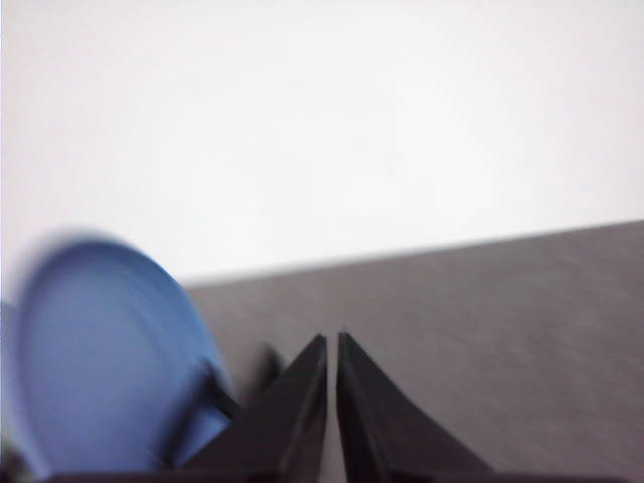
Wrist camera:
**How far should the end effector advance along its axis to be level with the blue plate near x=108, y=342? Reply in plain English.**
Along where the gripper points, the separation between its tips and the blue plate near x=108, y=342 is 17.1 cm.

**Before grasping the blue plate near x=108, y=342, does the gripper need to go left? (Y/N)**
Y.

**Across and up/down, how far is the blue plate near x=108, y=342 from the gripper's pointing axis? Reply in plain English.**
The sideways and vertical offset from the gripper's axis to the blue plate near x=108, y=342 is 15.7 cm left and 11.2 cm down.

